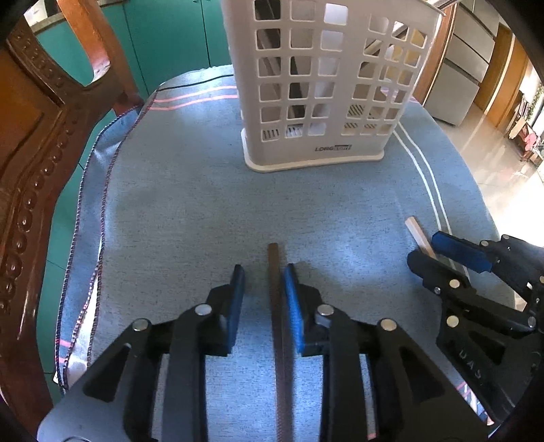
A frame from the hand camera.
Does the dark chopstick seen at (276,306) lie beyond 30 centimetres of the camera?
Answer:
Nope.
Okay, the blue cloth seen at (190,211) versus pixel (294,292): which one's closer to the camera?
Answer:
pixel (294,292)
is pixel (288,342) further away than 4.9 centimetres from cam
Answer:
Yep.
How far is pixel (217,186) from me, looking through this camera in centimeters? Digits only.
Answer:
15.8
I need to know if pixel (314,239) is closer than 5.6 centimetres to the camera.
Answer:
Nope.
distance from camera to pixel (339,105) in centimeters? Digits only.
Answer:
12.0
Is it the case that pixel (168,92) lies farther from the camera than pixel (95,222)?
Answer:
Yep.
